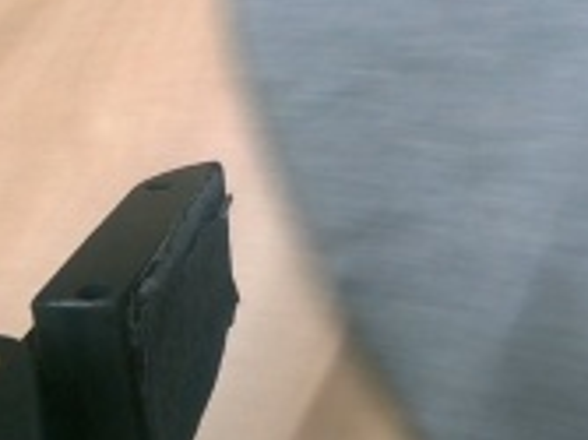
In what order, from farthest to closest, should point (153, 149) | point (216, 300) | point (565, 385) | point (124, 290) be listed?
point (153, 149) > point (565, 385) > point (216, 300) > point (124, 290)

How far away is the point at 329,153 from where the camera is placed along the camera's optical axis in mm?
151

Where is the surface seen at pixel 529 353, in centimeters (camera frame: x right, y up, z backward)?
(4.1, -2.3, -12.8)

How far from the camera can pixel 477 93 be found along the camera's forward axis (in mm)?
152

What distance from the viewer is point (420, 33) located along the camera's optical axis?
16.0cm

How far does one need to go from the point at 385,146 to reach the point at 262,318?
42 millimetres

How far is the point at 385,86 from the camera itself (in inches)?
6.13

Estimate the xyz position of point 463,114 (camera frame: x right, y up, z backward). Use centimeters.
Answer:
(3.4, 2.1, -15.0)

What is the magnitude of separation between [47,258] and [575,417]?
9.8cm

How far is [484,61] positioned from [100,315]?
0.355 feet

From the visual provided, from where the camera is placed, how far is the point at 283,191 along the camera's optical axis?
0.149 m

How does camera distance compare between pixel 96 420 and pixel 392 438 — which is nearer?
pixel 96 420

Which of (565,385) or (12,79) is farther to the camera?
(12,79)

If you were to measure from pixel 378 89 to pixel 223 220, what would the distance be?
6.6 cm

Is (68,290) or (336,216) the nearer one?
(68,290)

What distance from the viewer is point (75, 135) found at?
16.1 centimetres

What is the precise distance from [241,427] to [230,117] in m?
0.062

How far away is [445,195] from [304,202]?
0.088 ft

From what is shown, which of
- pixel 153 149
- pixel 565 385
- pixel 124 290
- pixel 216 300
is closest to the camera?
pixel 124 290

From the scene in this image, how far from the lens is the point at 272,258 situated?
5.63 inches

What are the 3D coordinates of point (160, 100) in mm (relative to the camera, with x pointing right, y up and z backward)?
(-27, 25, -162)

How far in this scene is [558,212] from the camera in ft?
0.455

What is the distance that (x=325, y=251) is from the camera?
142 mm
